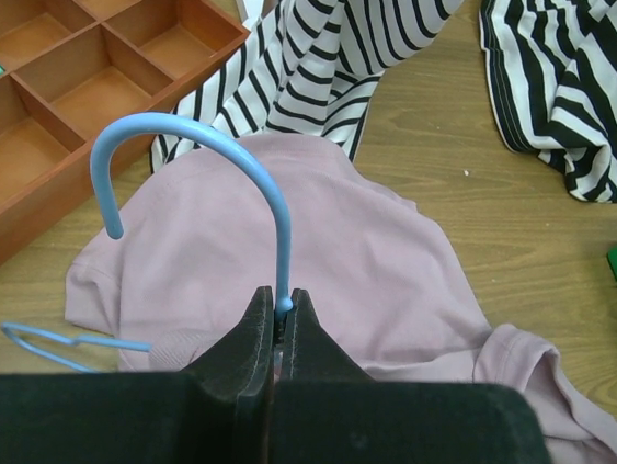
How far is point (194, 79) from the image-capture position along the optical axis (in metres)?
0.35

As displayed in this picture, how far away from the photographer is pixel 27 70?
0.32 metres

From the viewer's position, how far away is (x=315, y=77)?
0.31 meters

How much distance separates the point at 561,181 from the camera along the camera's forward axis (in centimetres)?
46.0

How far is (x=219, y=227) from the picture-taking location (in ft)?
1.06

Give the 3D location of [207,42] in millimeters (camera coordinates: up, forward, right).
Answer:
(182, 416, -97)

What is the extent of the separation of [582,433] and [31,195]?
0.41 m

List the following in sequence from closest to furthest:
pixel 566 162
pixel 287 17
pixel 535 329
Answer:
pixel 287 17
pixel 535 329
pixel 566 162

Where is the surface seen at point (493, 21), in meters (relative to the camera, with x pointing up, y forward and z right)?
(0.262, 0.540, 0.231)

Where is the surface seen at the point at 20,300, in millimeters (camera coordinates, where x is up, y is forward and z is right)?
(-47, 292, -200)

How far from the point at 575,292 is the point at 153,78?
16.76 inches

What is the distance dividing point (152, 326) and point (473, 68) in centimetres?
45.0

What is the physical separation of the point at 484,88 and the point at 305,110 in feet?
0.89

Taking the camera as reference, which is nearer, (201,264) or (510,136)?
(201,264)

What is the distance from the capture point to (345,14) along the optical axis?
31.3cm

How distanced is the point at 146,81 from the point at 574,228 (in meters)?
0.43

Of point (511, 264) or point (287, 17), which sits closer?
point (287, 17)

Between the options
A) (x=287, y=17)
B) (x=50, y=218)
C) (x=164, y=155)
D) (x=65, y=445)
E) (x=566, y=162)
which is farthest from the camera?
(x=566, y=162)

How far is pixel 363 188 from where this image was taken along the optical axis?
0.34 meters

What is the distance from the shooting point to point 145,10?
1.248 feet

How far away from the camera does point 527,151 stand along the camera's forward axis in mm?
464

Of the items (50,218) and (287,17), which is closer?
(287,17)

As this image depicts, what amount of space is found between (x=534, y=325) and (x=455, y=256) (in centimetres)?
10.2
